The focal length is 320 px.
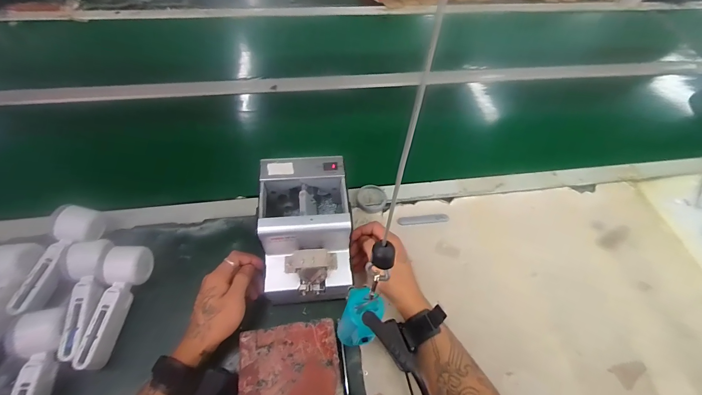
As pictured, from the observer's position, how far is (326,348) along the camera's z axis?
1.431ft

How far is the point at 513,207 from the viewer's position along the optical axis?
608 millimetres

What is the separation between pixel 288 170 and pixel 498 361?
41.9cm

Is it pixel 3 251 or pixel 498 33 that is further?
pixel 498 33

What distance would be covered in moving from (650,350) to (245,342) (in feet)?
2.03

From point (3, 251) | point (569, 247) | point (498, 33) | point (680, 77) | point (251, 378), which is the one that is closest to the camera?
point (251, 378)

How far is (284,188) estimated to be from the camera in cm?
47.8

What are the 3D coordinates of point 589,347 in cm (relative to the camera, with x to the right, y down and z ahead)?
(36.9, 23.2, 49.3)

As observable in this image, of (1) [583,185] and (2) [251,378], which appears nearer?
(2) [251,378]

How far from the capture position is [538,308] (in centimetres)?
51.7

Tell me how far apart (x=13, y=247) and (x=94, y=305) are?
0.496 feet

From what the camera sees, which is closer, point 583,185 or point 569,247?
point 569,247

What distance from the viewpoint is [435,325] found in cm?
42.9

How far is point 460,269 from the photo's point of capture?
55.0cm

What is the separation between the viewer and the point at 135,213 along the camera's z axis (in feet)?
1.92

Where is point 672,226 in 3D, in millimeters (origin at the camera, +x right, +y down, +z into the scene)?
(630, 56, 624)

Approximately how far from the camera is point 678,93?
37.87 inches

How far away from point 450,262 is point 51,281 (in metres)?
0.61

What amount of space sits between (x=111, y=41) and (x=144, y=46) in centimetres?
11.8

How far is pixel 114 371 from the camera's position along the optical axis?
18.45 inches

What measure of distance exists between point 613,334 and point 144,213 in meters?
0.83

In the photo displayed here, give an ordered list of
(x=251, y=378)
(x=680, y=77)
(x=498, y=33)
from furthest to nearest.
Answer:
(x=498, y=33)
(x=680, y=77)
(x=251, y=378)

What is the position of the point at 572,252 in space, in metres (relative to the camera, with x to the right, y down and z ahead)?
(0.394, 0.098, 0.567)
